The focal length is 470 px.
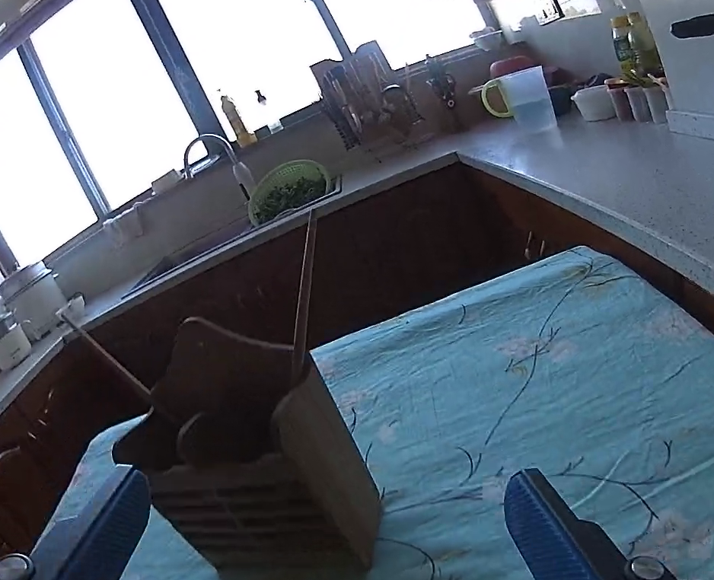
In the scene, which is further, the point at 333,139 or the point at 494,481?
the point at 333,139

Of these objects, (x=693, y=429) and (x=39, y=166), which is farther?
(x=39, y=166)

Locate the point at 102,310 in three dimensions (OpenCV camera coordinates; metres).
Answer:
(-0.882, 0.054, 1.463)

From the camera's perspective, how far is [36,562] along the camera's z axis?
5.9 cm

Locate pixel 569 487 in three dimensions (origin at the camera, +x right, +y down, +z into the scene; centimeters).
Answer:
(14.5, 12.7, 27.0)

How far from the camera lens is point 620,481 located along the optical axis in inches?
10.01

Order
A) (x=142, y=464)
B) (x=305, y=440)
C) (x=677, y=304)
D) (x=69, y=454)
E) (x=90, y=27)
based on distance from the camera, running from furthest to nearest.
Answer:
1. (x=90, y=27)
2. (x=69, y=454)
3. (x=677, y=304)
4. (x=142, y=464)
5. (x=305, y=440)

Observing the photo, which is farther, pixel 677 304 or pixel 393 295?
pixel 393 295

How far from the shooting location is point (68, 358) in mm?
1407

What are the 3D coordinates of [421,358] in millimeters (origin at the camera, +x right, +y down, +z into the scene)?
(69, 71, 492)

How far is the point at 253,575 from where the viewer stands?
303 millimetres

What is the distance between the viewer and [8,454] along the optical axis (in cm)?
97.9

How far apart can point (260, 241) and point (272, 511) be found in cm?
112.1

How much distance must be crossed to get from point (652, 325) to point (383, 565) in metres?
0.316

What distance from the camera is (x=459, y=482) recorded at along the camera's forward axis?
0.319 metres

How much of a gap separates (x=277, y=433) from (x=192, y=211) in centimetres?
177.7

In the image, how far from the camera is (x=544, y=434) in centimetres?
32.4

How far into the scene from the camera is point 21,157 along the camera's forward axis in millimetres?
1850

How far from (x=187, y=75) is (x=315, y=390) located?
1.952m

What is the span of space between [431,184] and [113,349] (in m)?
1.153

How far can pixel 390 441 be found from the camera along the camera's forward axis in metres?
0.390

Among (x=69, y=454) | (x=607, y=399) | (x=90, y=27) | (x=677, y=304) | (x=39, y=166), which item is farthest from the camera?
(x=39, y=166)

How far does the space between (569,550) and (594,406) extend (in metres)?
0.294
